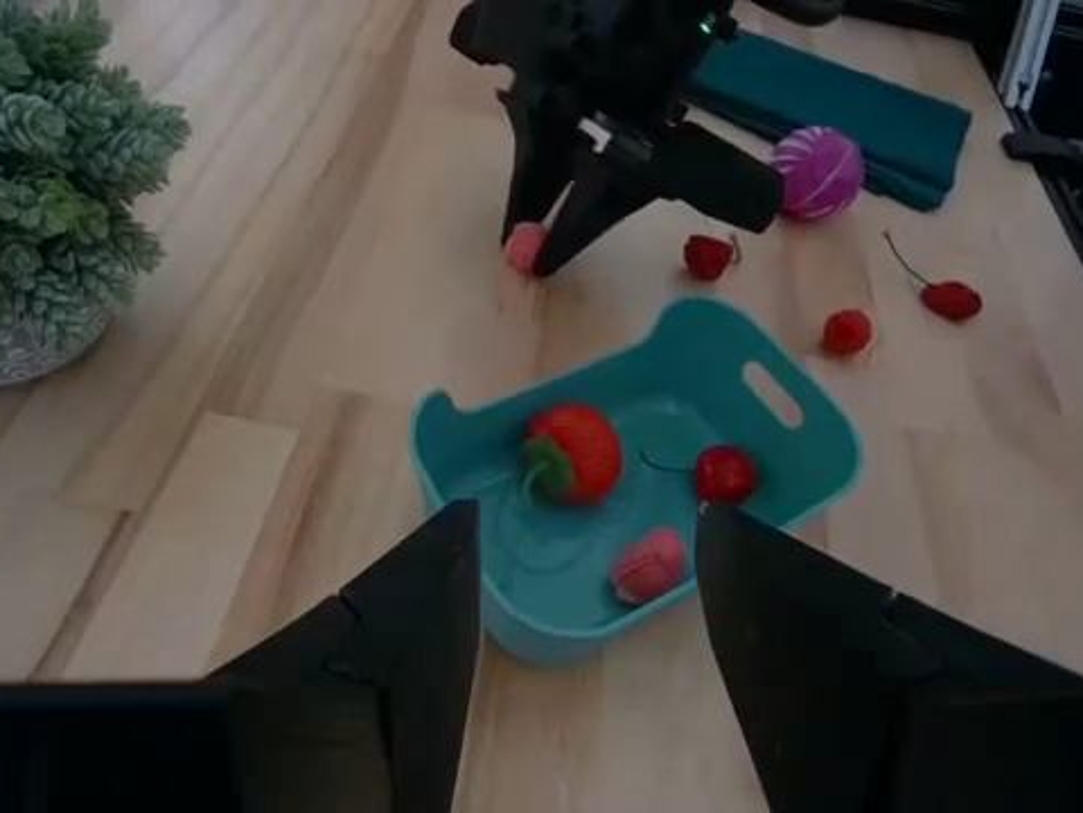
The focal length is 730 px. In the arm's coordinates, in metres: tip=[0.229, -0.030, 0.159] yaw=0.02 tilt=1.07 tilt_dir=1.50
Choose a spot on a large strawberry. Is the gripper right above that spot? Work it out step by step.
Large strawberry: pixel (574, 443)
Going straight down, the gripper lands at: (474, 806)
Error right in the image ≈ 0.029 m
Error up in the image ≈ 0.119 m
Image right, in the arm's axes = (cos(yaw), sin(yaw)) = (cos(0.02), sin(0.02)) = (1.000, 0.020)
Image up, in the arm's axes = (-sin(yaw), cos(yaw)) = (-0.020, 1.000)
Move = error right × image right + error up × image up = 0.029 × (1.000, 0.020) + 0.119 × (-0.020, 1.000) = (0.027, 0.120) m
Target = tip + move = (0.229, -0.030) + (0.027, 0.120) = (0.256, 0.090) m
Distance to move = √(0.027² + 0.120²) = 0.123 m
Lined up (within 0.02 m)? 0.123 ≥ 0.02, so no
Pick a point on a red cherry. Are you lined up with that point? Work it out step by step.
Red cherry: pixel (725, 475)
Going straight down, the gripper lands at: (474, 806)
Error right in the image ≈ 0.095 m
Error up in the image ≈ 0.120 m
Image right, in the arm's axes = (cos(yaw), sin(yaw)) = (cos(0.02), sin(0.02)) = (1.000, 0.020)
Image up, in the arm's axes = (-sin(yaw), cos(yaw)) = (-0.020, 1.000)
Move = error right × image right + error up × image up = 0.095 × (1.000, 0.020) + 0.120 × (-0.020, 1.000) = (0.093, 0.122) m
Target = tip + move = (0.229, -0.030) + (0.093, 0.122) = (0.322, 0.092) m
Distance to move = √(0.093² + 0.122²) = 0.153 m
Lined up (within 0.02 m)? 0.153 ≥ 0.02, so no
